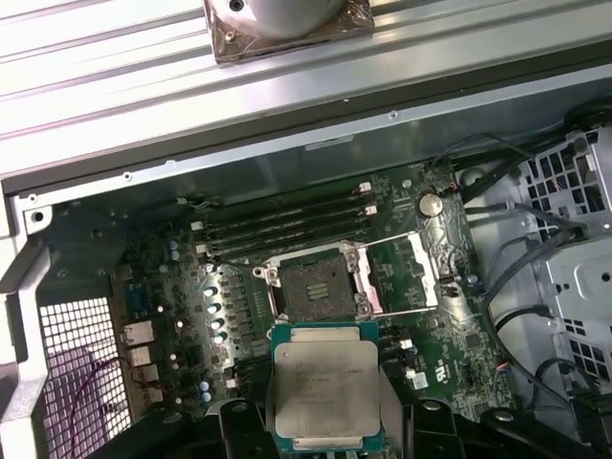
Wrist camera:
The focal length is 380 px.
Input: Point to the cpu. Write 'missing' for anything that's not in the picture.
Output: <324, 387>
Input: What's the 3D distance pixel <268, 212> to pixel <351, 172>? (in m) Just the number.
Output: 0.081
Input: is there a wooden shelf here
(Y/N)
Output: N
